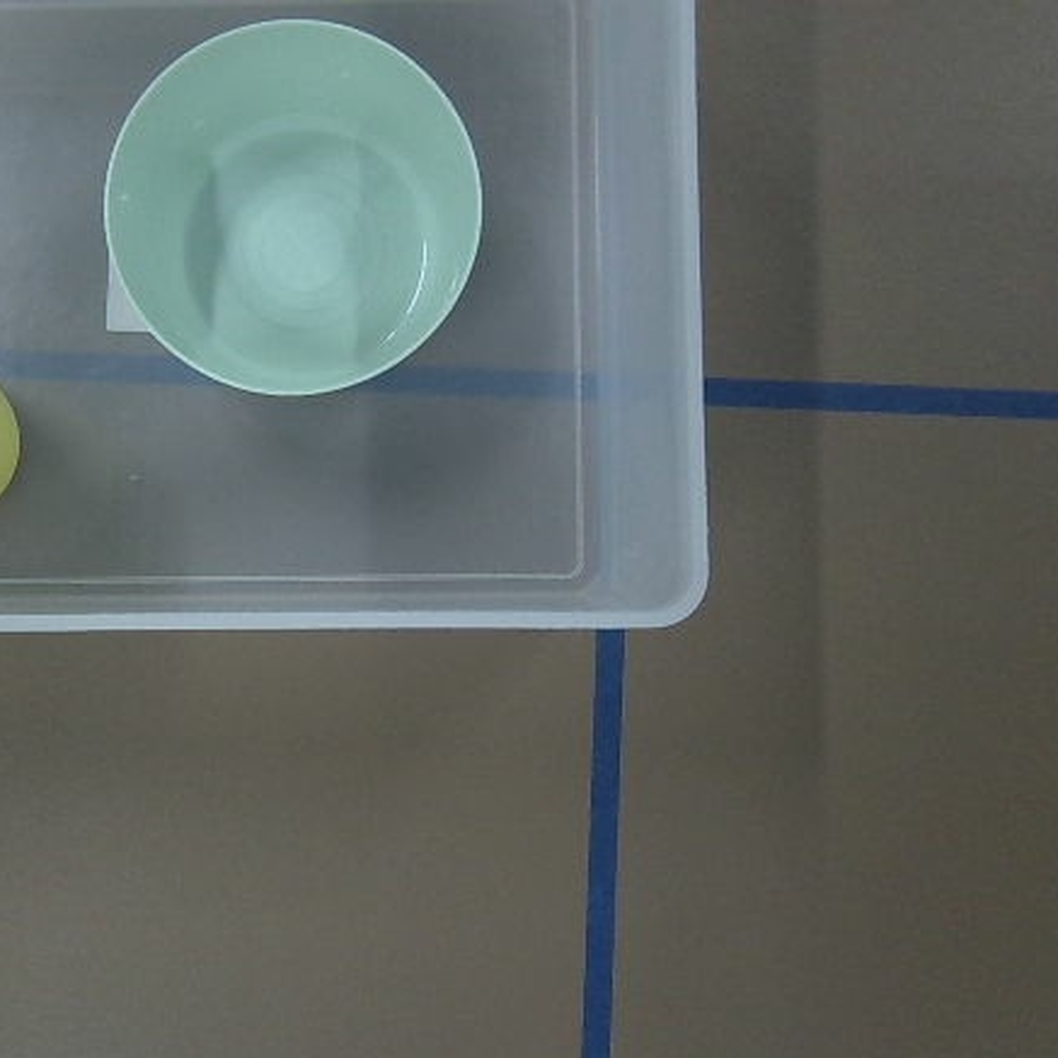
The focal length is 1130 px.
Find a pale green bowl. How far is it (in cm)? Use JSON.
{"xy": [294, 192], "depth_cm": 39.9}
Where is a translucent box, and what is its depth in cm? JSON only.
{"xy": [509, 483], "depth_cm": 39.7}
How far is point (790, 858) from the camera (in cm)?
39.3
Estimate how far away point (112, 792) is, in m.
0.394
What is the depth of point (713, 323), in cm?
39.8
